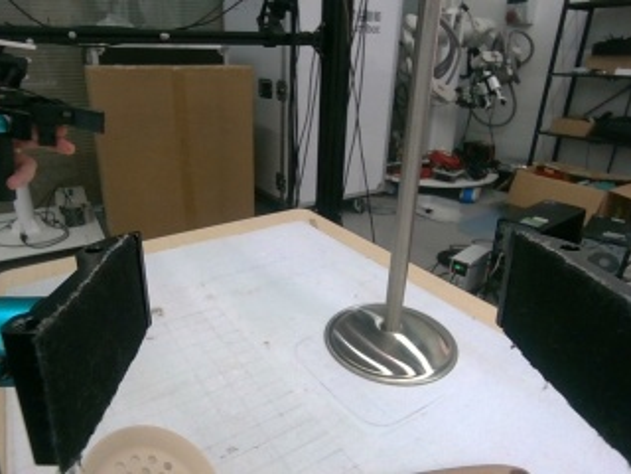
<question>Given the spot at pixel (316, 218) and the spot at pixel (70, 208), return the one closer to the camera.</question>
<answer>The spot at pixel (316, 218).</answer>
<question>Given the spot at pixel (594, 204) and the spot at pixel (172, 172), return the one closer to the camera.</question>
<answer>The spot at pixel (172, 172).</answer>
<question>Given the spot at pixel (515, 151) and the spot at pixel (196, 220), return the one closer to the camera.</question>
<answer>The spot at pixel (196, 220).</answer>
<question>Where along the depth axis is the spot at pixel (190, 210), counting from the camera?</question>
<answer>~2.10 meters.</answer>
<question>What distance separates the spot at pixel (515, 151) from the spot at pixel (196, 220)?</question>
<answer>~2.59 meters.</answer>
